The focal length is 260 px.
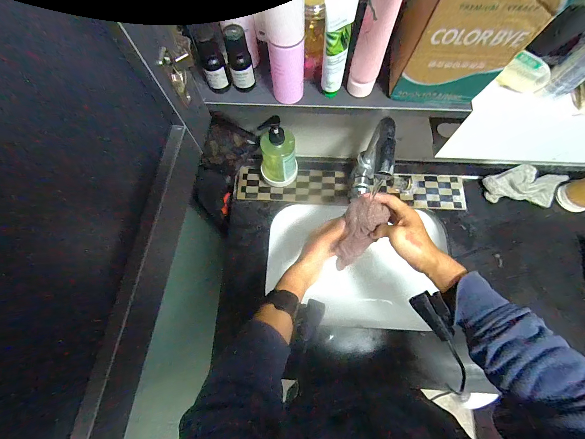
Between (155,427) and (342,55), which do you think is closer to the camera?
(342,55)

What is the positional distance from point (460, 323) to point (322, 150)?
0.437m

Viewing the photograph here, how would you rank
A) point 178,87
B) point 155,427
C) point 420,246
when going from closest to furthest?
point 178,87 → point 420,246 → point 155,427

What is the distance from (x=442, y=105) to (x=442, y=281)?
0.251 meters

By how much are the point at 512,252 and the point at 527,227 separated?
0.081m

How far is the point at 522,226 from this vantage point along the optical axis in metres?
0.646

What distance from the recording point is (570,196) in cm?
65.7

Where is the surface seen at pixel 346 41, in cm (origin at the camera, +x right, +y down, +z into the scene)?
(5.7, -18.7, 27.9)

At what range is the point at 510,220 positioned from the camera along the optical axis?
2.129ft

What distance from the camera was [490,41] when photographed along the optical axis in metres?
0.251

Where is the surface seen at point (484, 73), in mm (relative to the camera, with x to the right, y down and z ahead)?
(212, -160, 291)

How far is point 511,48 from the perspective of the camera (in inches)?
10.15

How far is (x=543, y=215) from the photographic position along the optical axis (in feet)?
2.147

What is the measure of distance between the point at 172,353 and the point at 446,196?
2.423 ft

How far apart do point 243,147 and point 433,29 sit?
0.415 m

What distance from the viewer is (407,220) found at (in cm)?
44.7

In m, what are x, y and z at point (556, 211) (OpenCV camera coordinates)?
(0.660, -0.019, 0.660)

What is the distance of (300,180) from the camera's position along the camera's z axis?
27.59 inches

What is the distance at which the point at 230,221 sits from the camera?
66.7 centimetres

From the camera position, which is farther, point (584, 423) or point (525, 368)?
point (525, 368)

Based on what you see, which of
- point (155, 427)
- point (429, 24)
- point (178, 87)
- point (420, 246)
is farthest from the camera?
point (155, 427)

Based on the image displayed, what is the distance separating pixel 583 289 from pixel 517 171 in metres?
0.300
